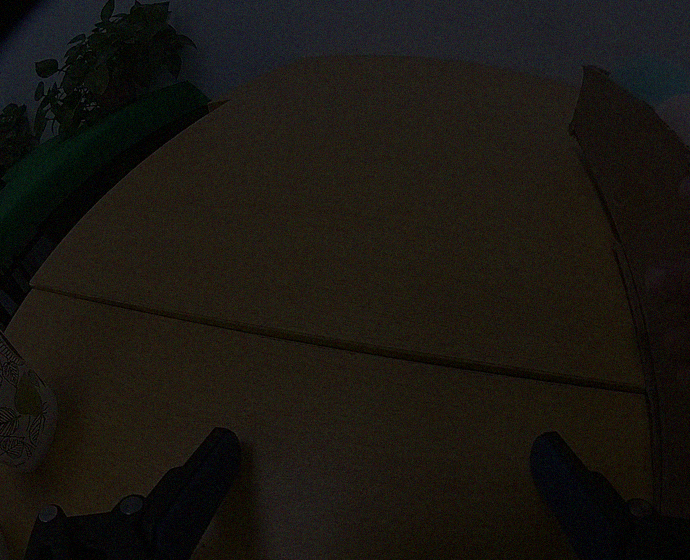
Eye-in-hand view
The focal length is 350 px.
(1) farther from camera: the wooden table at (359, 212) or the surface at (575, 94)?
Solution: The surface at (575, 94).
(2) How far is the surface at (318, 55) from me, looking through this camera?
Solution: 0.74m.
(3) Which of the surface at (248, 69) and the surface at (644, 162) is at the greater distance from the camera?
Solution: The surface at (248, 69).
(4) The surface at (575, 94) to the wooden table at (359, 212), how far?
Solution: 0.65m.
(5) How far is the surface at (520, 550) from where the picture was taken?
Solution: 0.07m.
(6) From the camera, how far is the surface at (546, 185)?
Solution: 0.22m.
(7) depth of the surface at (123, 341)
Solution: 0.15m.
